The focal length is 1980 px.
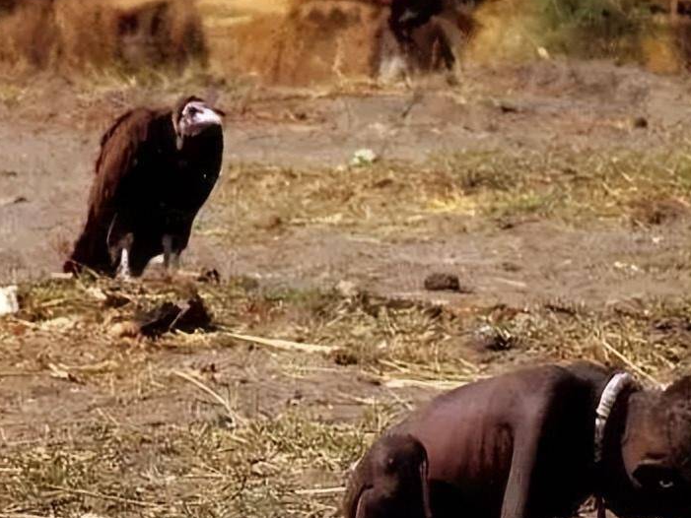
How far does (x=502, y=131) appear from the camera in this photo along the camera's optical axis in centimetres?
1557

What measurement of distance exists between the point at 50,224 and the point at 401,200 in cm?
215

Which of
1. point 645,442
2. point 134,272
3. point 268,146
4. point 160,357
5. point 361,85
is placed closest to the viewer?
point 645,442

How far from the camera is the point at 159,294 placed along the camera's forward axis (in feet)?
25.8

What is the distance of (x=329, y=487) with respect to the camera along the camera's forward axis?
200 inches

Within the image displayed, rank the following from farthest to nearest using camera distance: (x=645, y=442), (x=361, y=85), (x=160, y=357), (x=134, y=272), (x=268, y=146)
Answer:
(x=361, y=85) > (x=268, y=146) > (x=134, y=272) > (x=160, y=357) > (x=645, y=442)

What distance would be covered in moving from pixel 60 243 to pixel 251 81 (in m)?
9.20

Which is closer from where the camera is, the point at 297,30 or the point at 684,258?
the point at 684,258

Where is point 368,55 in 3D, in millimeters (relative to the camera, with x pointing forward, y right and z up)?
(19720, 226, 2032)

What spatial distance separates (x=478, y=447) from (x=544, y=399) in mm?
216

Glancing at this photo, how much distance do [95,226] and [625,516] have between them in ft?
16.4

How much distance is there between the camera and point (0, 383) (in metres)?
6.60

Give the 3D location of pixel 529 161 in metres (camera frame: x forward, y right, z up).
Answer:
(13.59, 1.27, 0.67)

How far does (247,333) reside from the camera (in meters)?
7.37

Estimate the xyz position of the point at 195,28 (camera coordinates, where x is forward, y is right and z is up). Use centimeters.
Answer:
(2097, -159, 245)

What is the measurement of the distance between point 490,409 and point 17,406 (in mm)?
2688

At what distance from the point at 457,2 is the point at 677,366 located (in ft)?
46.7

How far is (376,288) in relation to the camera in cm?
896

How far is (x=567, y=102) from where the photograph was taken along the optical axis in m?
17.7

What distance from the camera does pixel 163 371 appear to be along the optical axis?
668 cm

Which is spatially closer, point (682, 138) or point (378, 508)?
point (378, 508)

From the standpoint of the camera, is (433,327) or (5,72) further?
(5,72)

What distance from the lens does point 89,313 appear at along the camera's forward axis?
7.56 meters
